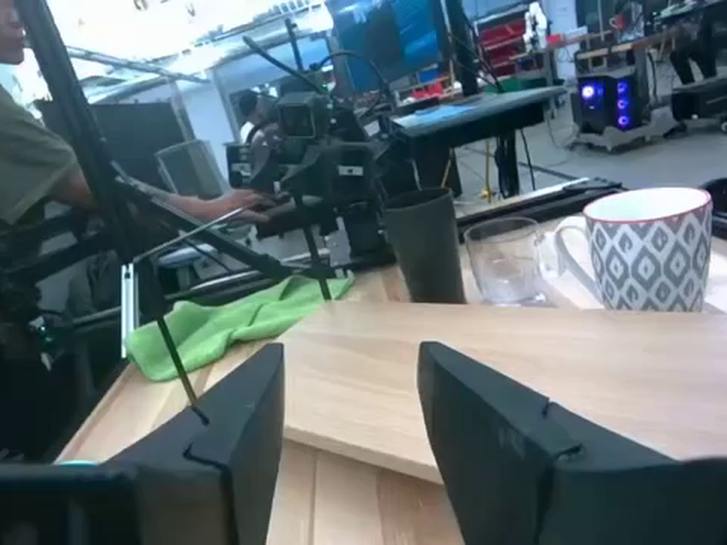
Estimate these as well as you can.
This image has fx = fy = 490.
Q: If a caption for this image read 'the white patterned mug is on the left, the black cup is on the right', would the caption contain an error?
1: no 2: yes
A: 2
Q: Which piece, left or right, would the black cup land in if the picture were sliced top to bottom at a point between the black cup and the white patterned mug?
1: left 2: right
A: 1
